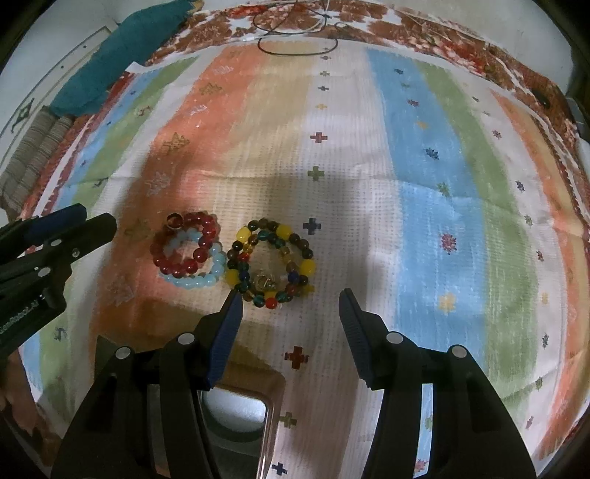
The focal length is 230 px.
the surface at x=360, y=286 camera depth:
0.18 meters
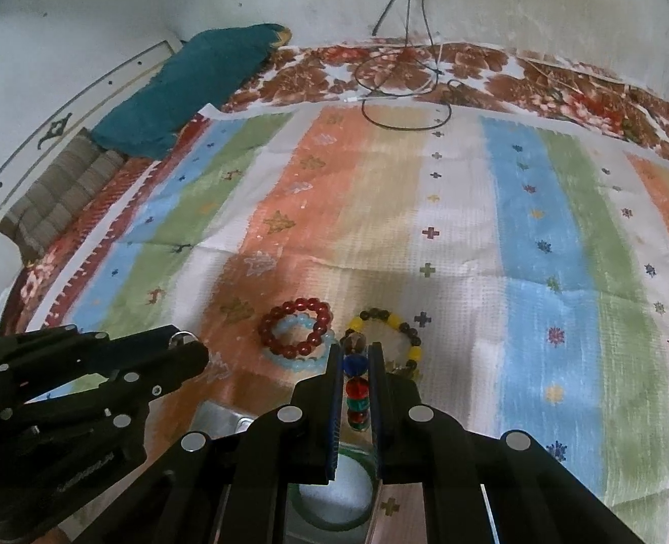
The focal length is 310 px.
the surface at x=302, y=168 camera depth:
0.46 meters
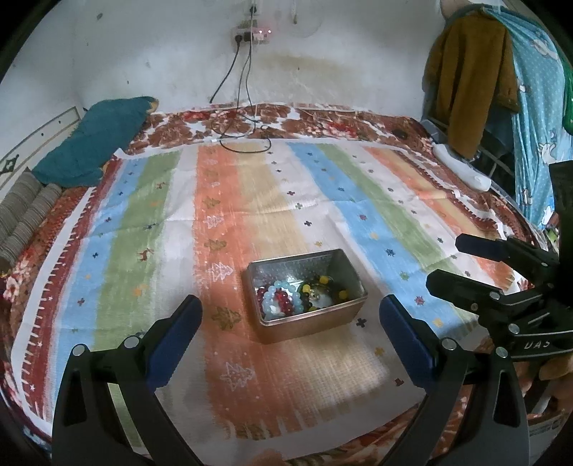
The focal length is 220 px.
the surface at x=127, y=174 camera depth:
0.53 meters
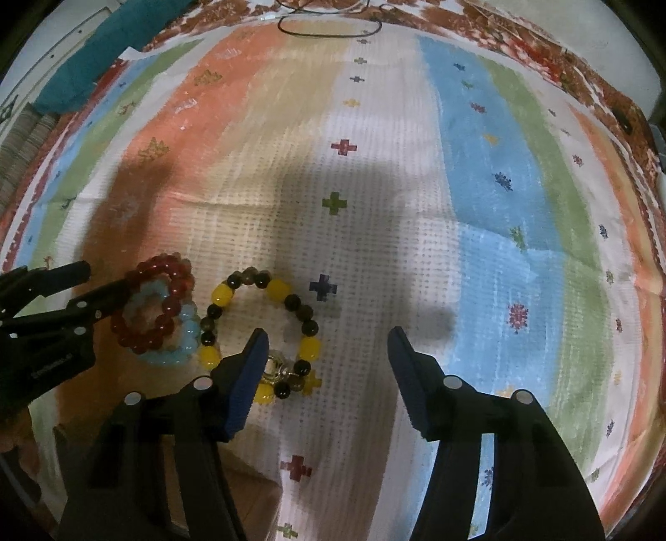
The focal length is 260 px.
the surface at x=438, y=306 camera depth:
0.14 meters
